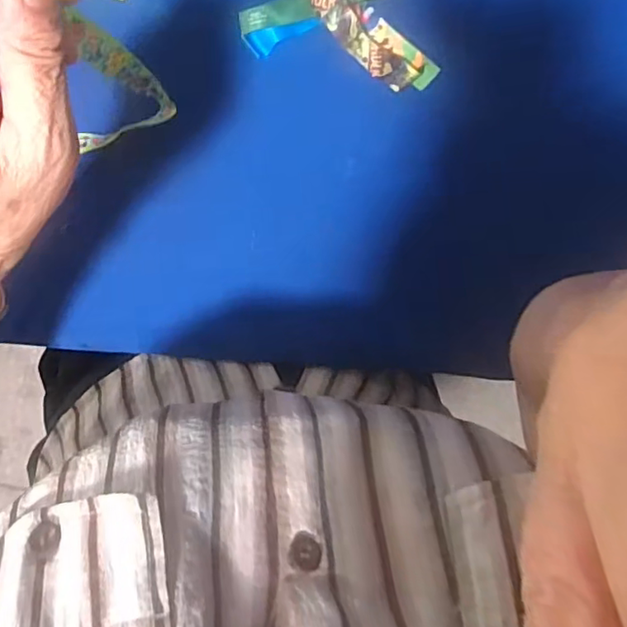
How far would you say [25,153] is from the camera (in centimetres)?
17.0

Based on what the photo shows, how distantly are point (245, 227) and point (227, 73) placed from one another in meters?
0.116

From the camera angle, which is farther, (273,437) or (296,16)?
(296,16)

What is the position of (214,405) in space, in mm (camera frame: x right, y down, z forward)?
(-50, 42, 277)

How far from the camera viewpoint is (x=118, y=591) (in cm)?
20.6

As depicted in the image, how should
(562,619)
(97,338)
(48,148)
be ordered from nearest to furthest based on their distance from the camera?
(562,619)
(48,148)
(97,338)

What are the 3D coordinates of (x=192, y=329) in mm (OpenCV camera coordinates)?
(-96, 10, 431)

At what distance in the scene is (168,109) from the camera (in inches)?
13.93

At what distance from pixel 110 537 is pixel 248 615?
0.057 m

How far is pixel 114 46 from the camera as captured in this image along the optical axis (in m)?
0.270

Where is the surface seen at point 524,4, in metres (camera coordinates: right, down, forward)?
(0.278, -0.421, 0.764)

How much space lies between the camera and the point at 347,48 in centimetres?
36.5

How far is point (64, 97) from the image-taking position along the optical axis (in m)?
0.173

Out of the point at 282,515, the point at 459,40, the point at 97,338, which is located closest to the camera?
the point at 282,515

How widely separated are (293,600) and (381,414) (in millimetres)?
86

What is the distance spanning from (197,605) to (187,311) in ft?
0.816

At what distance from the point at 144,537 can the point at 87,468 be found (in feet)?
0.158

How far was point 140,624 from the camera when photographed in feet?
0.657

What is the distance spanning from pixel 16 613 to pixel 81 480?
0.051 meters

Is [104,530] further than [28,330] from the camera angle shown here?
No

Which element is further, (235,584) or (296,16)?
(296,16)

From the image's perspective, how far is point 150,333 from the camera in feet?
1.397

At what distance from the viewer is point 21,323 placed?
388 millimetres
